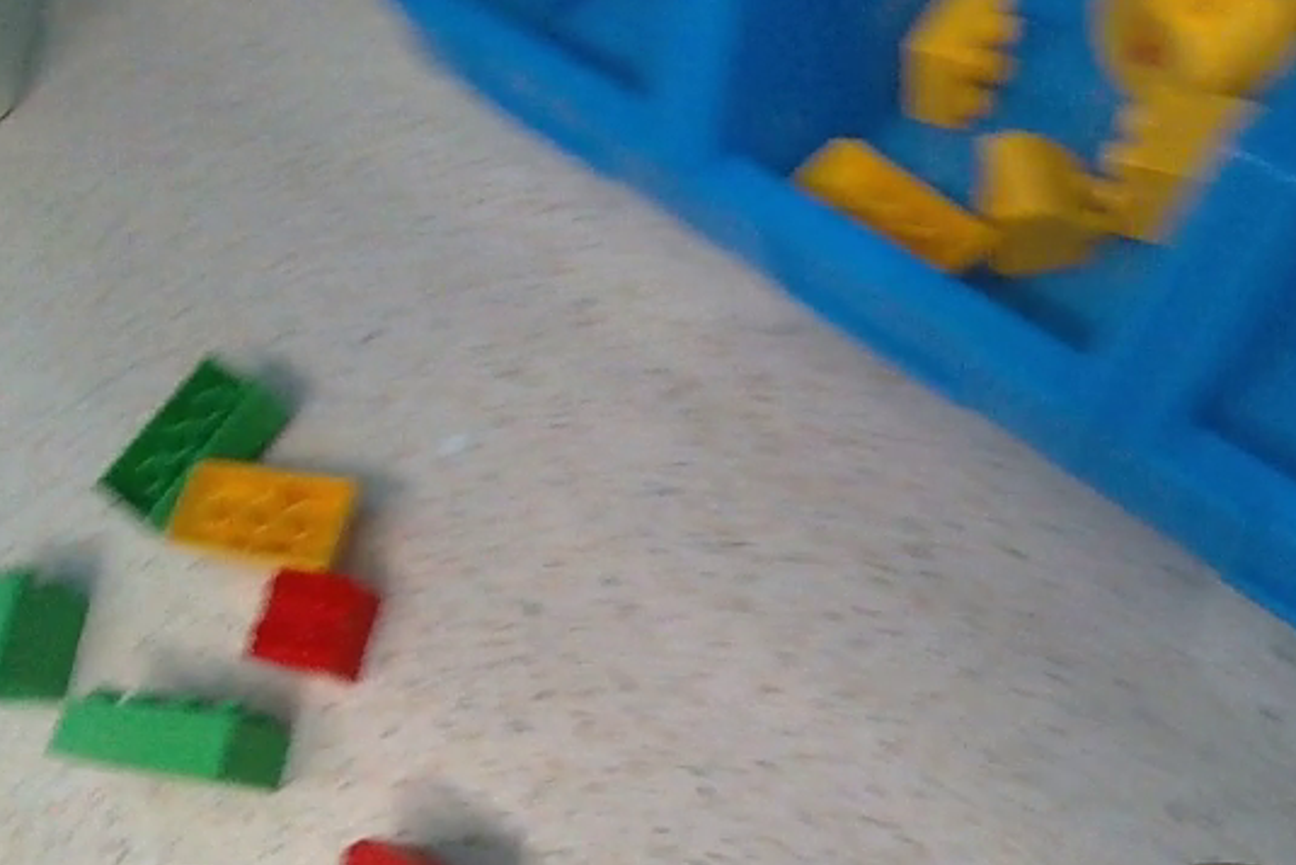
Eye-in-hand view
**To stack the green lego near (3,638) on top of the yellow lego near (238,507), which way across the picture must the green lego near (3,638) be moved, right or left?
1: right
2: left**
1: right

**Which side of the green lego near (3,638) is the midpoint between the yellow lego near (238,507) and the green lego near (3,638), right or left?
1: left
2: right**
2: right

